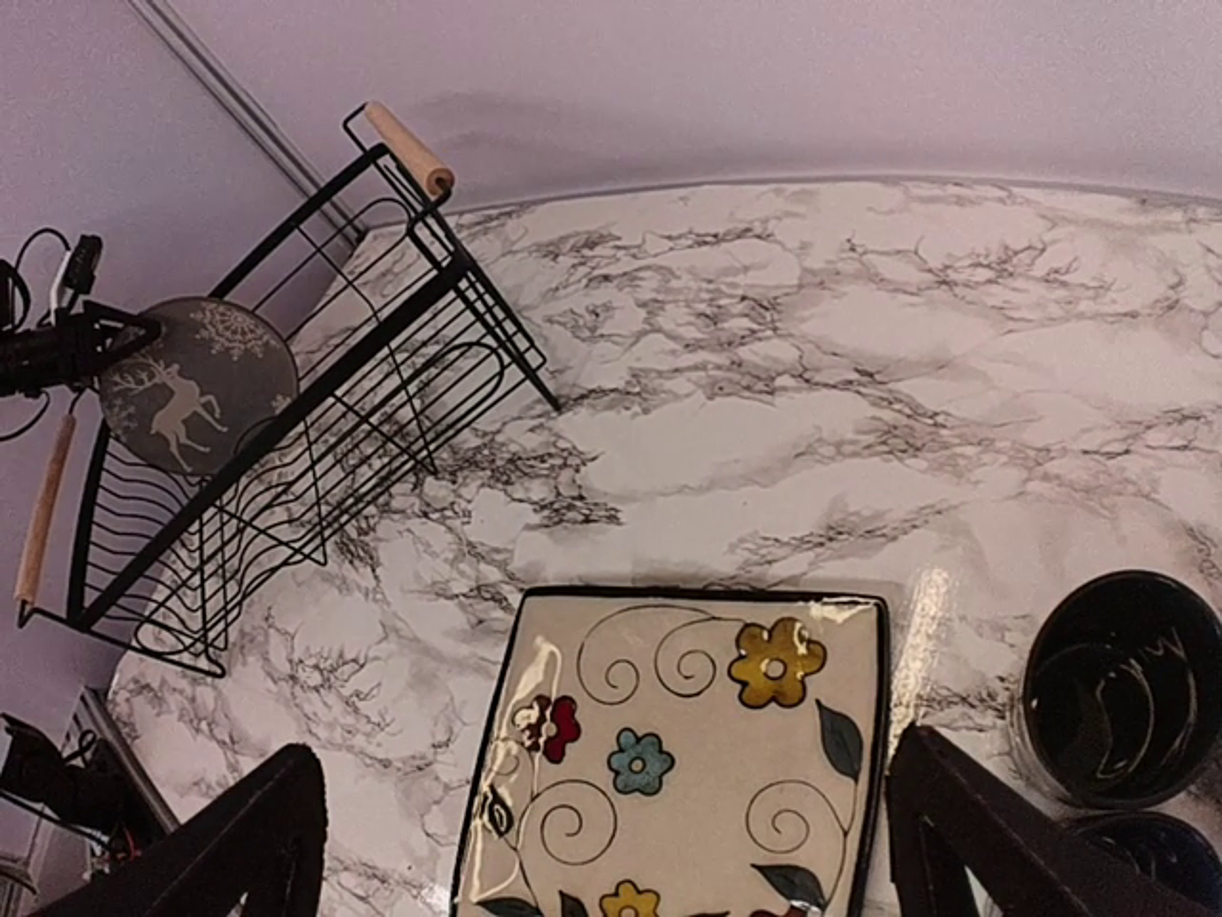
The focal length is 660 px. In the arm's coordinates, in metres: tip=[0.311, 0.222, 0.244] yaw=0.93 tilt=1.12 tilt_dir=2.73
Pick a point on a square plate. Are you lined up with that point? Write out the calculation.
Square plate: at (680, 765)
Going straight down, the gripper lands at: (805, 820)
Error right in the picture ≈ -0.061 m
Error up in the picture ≈ 0.036 m
Picture right, in the arm's axes = (cos(yaw), sin(yaw)) = (cos(0.93), sin(0.93)) = (0.598, 0.802)
Picture up, in the arm's axes = (-sin(yaw), cos(yaw)) = (-0.802, 0.598)
Move = error right × picture right + error up × picture up = -0.061 × (0.598, 0.802) + 0.036 × (-0.802, 0.598) = (-0.065, -0.027) m
Goal = tip + move = (0.311, 0.222) + (-0.065, -0.027) = (0.246, 0.195) m
Length of the move = √((-0.065)² + (-0.027)²) = 0.070 m
Lined up (within 0.02 m)? 0.070 ≥ 0.02, so no
